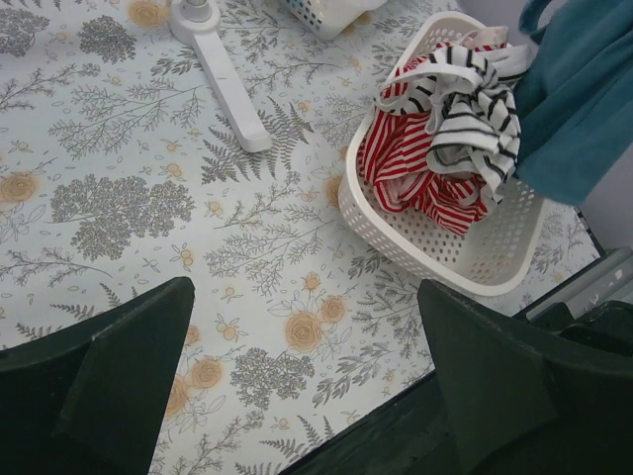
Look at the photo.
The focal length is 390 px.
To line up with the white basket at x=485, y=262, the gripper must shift right.
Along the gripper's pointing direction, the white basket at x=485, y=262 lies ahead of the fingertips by 0.199 metres.
